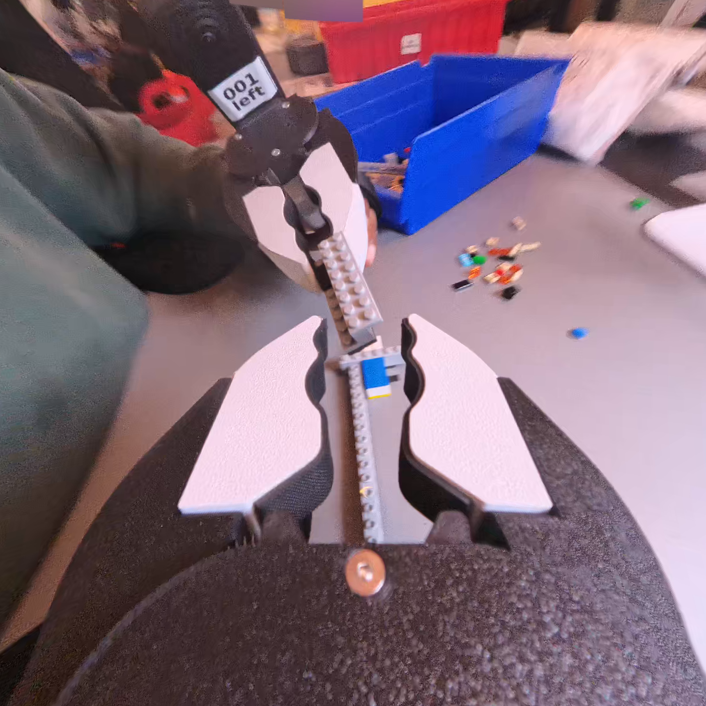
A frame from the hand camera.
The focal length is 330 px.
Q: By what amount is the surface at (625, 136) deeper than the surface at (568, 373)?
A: Roughly 0.210 m.
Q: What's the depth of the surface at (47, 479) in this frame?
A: Roughly 0.216 m.
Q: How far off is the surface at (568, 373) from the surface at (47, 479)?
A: Roughly 0.345 m.
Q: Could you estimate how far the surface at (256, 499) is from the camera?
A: Roughly 0.065 m.
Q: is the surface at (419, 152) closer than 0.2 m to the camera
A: Nope.
